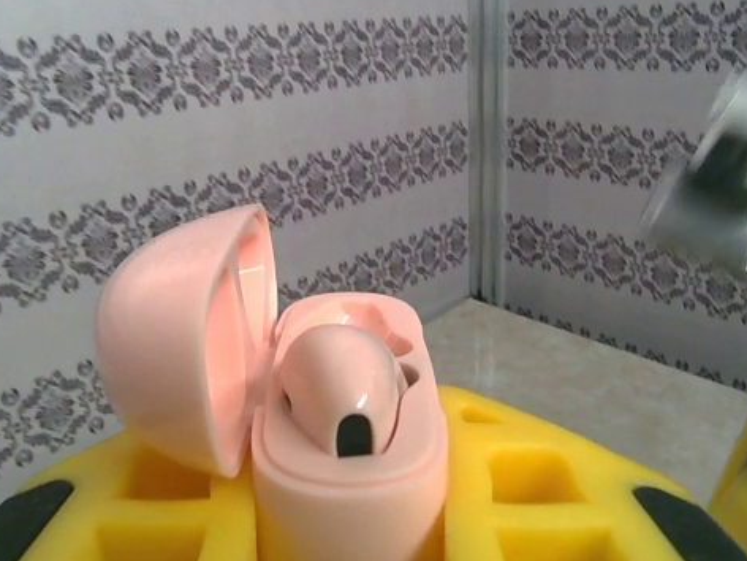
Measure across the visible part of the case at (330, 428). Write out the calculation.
Physical span ≈ 4.2 cm
Edge pixels: (146, 246), (433, 530)
Apparent span = √((433 - 146)² + (530 - 246)²) = 404 px
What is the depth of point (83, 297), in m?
0.52
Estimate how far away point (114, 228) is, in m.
0.53
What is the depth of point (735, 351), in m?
0.67
